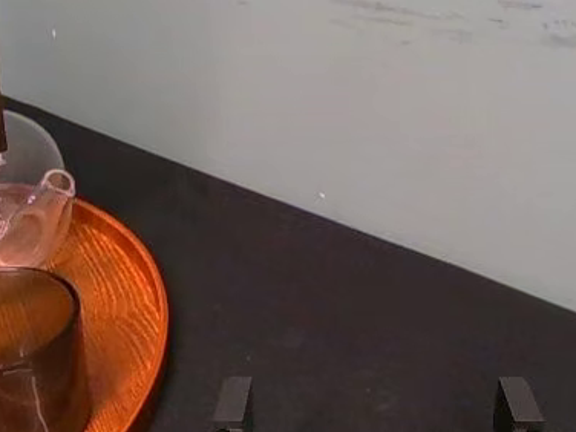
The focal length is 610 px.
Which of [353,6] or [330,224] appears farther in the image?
[330,224]

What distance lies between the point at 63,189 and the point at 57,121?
0.32 meters

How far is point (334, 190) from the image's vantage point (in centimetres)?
45.6

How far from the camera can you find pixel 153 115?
534 millimetres

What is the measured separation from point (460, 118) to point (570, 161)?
74 mm

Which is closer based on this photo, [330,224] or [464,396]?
[464,396]

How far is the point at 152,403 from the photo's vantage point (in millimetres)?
291

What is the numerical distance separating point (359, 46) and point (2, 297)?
0.855ft

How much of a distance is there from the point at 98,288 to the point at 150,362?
74 millimetres

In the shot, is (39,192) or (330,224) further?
(330,224)

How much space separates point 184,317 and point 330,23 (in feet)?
0.70

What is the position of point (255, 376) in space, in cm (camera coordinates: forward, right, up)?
(31.7, -1.7, -8.3)

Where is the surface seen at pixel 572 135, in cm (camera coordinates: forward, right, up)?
(34.6, 17.1, 4.9)

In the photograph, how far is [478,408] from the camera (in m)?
0.30

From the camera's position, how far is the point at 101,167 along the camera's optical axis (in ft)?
1.71

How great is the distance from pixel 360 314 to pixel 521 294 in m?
0.12

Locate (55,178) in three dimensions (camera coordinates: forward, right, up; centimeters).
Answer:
(30.7, -11.2, 1.8)

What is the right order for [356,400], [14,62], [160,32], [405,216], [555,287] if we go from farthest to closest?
[14,62] > [160,32] > [405,216] > [555,287] > [356,400]

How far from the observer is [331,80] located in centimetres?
42.3

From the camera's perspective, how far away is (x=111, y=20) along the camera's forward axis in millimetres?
519

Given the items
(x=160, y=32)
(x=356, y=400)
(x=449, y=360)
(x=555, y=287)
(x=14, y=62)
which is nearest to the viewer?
(x=356, y=400)

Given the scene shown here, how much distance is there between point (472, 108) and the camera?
1.227ft

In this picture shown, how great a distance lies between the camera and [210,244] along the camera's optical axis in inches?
16.80
